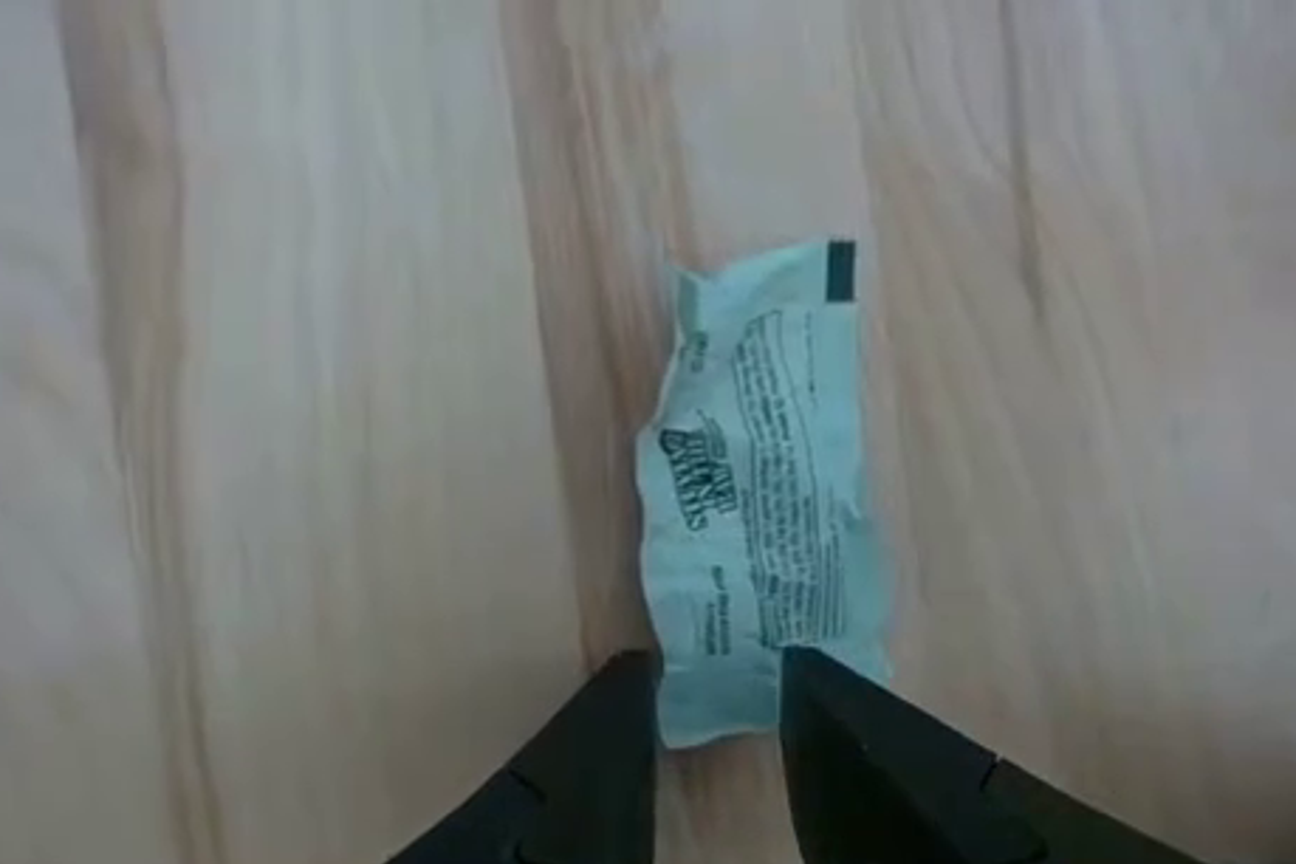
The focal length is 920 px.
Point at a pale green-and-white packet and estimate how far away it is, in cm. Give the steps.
Position in the image: (760, 535)
Endpoints: (734, 263), (776, 721)
Size in pixels = √((776 − 734)² + (721 − 263)²) = 460 px
Physical size ≈ 5.5 cm
Depth = focal length × physical size / size in pixels = 920 × 5.5 / 460 = 11.0 cm
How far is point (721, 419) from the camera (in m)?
0.108
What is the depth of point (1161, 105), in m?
0.134
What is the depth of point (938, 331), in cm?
12.3
